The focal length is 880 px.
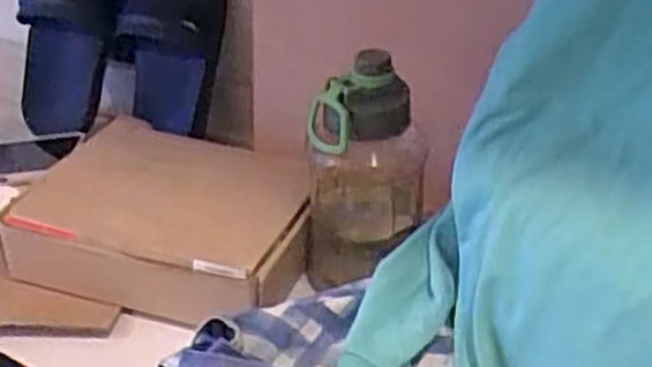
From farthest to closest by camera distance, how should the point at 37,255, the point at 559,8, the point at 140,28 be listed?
the point at 140,28 > the point at 37,255 > the point at 559,8

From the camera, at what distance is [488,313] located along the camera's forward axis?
0.676 metres

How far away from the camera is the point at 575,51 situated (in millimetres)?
737

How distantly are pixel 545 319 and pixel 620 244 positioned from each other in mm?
78

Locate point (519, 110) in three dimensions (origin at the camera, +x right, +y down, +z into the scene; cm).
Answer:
(15.9, -6.0, 71.5)

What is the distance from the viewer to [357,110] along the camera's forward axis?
0.772 m

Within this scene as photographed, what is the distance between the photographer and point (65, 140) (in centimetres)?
106.9

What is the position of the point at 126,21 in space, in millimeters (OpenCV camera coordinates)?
(-237, -193, 1052)

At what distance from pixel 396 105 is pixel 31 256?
1.259ft

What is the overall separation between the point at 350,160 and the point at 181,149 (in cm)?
27.2

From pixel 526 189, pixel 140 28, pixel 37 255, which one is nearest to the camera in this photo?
pixel 526 189

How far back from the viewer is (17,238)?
2.814 ft

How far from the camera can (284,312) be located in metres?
0.729

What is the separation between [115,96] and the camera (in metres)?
1.171

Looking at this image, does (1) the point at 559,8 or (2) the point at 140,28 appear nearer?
(1) the point at 559,8

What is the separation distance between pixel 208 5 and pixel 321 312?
0.542m

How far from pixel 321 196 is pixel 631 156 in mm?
311

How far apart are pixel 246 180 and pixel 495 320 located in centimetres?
33.8

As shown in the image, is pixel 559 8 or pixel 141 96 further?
pixel 141 96

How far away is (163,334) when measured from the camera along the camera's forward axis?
0.842 m

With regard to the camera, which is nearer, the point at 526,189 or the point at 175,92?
the point at 526,189

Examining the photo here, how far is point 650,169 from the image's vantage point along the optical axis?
67.5 cm

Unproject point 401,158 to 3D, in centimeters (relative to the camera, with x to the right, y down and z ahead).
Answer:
(6.8, -2.2, 79.3)
